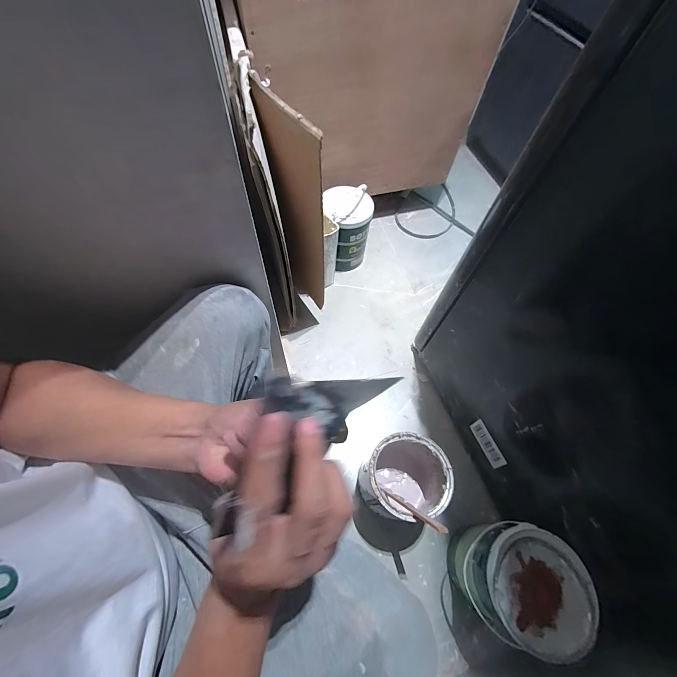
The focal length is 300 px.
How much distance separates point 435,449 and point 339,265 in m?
0.66

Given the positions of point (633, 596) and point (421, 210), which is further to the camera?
point (421, 210)

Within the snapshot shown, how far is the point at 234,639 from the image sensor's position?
0.23 metres

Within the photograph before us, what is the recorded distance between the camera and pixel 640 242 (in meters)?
0.62

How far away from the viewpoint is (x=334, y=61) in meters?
0.71

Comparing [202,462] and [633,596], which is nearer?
[202,462]

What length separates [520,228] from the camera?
2.326 feet

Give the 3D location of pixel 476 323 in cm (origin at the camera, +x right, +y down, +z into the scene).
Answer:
(37.1, -4.0, 81.7)

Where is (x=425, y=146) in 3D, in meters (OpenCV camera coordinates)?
(0.273, -0.607, 0.956)

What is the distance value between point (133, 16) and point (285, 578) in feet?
1.21

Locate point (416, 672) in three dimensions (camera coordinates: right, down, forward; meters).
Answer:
(0.073, 0.311, 0.282)

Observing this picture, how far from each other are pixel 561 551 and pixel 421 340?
512 mm

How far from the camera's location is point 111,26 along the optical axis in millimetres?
204

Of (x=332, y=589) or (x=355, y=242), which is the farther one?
(x=355, y=242)

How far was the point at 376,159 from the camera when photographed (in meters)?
0.96

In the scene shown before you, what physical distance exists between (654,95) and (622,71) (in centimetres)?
7.0

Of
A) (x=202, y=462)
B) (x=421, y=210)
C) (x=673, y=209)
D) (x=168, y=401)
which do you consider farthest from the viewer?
(x=421, y=210)

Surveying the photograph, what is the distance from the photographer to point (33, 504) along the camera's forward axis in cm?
23.1

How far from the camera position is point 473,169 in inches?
52.23

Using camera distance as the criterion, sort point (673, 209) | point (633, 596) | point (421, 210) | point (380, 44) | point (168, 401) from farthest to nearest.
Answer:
1. point (421, 210)
2. point (380, 44)
3. point (673, 209)
4. point (633, 596)
5. point (168, 401)

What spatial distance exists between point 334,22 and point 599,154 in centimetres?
60.7

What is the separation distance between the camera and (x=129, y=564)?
0.26 metres

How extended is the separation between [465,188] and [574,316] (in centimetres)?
79.4
